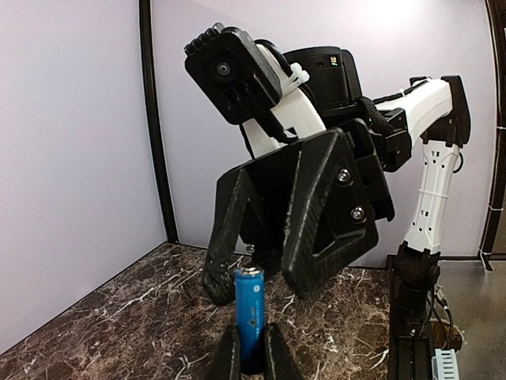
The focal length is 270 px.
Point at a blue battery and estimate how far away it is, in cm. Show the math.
Pixel: (250, 317)
Endpoints: (235, 321), (265, 320)
Apparent size = sqrt((265 - 235)**2 + (321 - 320)**2) = 30 px
Real size ~ 1.0 cm
Distance from the camera = focal length * real size / apparent size = 270 * 1.0 / 30 = 9.0 cm
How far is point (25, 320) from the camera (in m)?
0.45
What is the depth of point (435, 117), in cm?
30.8
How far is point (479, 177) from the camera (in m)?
0.53
